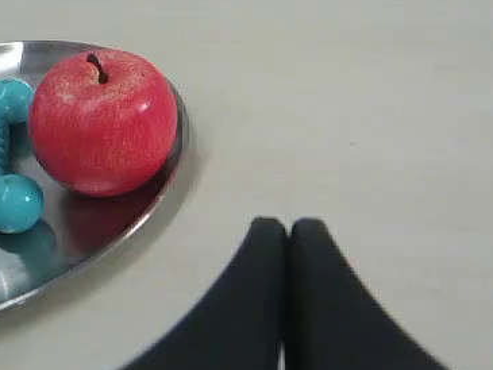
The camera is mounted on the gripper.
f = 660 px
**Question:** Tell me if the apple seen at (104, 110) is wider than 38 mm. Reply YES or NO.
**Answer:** YES

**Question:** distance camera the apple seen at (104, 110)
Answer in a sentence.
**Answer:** The scene depth at the apple seen at (104, 110) is 354 mm.

